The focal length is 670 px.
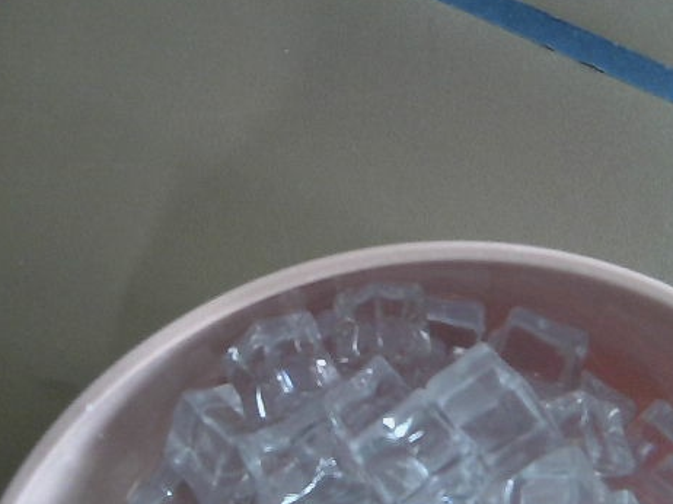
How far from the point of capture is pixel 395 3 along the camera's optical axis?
0.220 m

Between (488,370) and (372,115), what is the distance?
3.83 inches

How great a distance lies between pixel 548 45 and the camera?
0.221 m

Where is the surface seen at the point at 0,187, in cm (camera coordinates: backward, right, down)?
(-22.4, -11.1, -2.2)

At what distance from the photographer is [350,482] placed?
162mm

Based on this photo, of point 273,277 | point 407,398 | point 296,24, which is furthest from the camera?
point 296,24

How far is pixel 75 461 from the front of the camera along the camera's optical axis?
143mm

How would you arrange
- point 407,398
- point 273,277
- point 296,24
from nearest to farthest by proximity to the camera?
point 273,277
point 407,398
point 296,24

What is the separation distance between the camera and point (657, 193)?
0.224m

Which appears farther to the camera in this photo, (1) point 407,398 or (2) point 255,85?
(2) point 255,85

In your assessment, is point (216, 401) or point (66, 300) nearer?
point (216, 401)

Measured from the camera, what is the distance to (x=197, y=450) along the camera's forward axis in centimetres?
18.0

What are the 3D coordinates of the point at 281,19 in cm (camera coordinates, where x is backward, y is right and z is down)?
(-22.0, -1.8, -7.6)

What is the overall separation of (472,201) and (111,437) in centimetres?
13.3

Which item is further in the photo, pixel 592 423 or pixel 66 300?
pixel 66 300

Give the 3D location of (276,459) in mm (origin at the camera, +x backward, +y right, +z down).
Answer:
(-169, -15, 52)

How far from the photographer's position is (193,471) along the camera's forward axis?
0.182 m

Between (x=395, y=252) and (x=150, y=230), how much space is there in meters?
0.123

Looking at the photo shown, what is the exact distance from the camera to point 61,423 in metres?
0.128

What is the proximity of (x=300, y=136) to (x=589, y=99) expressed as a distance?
0.096 metres

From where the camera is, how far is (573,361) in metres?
0.183

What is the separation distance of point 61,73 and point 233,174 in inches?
2.55

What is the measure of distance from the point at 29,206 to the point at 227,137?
0.229 ft
